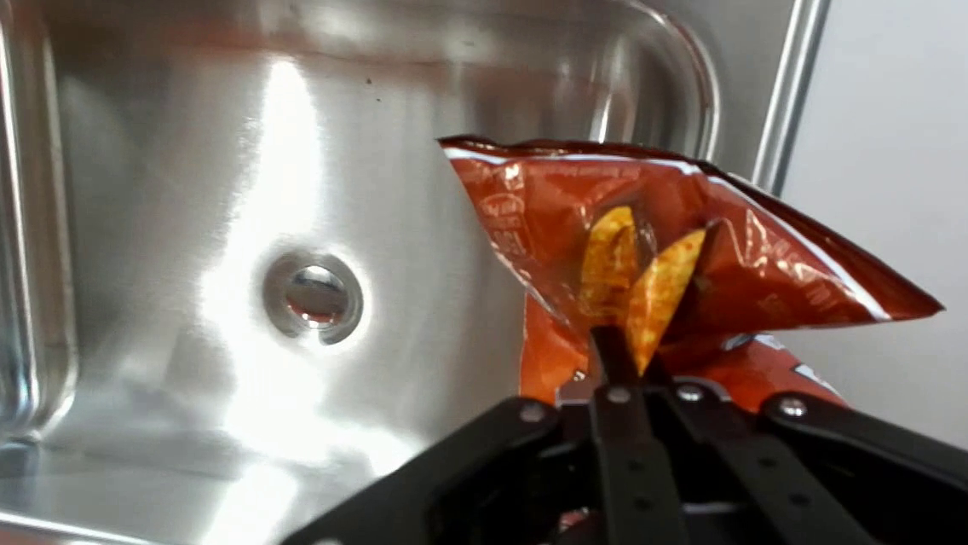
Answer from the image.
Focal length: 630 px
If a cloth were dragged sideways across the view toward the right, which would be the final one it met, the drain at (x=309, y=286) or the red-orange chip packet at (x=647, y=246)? the red-orange chip packet
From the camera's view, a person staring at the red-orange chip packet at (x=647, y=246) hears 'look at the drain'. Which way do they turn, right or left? left
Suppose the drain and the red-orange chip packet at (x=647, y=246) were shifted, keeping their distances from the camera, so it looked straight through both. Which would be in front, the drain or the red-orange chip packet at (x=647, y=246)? the red-orange chip packet
